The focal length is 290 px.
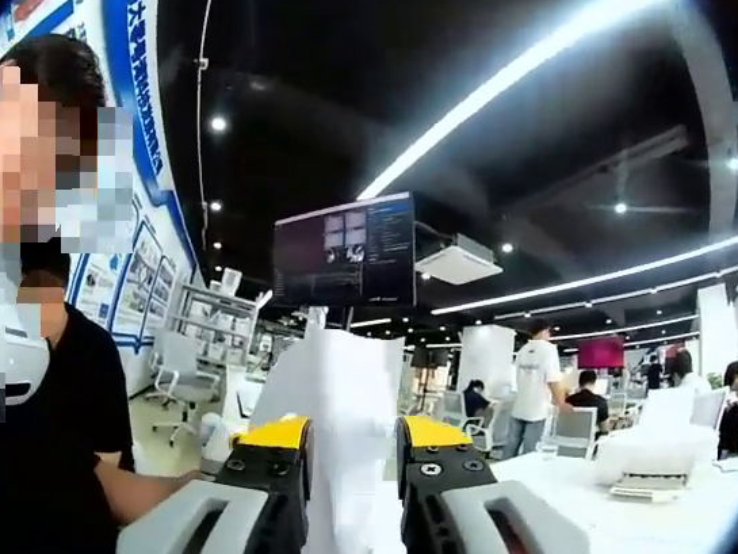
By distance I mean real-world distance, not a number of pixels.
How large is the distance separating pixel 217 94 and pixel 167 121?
19.31 inches

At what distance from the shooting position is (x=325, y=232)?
0.981 m

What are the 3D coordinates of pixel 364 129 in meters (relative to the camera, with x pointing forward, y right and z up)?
(2.218, -0.022, 1.270)

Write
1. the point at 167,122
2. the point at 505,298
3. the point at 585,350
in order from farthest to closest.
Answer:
the point at 505,298, the point at 585,350, the point at 167,122

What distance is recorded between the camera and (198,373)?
2.364 meters

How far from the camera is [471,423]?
3048 millimetres

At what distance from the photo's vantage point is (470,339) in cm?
561.2

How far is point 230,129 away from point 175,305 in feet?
10.148

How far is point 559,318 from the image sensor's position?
4.948m

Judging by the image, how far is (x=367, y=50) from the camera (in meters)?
1.524

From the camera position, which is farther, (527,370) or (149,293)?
(149,293)

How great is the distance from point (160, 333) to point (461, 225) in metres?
4.012

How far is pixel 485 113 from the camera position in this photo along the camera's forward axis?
1835 mm

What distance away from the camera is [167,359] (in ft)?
6.788

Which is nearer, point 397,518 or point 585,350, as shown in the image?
point 397,518

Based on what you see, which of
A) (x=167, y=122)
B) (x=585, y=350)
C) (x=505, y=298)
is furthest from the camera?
(x=505, y=298)

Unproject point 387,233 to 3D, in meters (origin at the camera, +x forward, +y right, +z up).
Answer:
(0.859, 0.058, 0.132)

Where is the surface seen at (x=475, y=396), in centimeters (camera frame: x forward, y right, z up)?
(331.5, 141.9, -153.9)

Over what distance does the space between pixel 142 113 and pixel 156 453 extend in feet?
7.956

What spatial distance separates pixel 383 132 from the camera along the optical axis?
222.3 centimetres

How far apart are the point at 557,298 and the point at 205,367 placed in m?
6.005

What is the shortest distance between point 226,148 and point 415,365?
14.267 ft

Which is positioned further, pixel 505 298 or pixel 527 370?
pixel 505 298
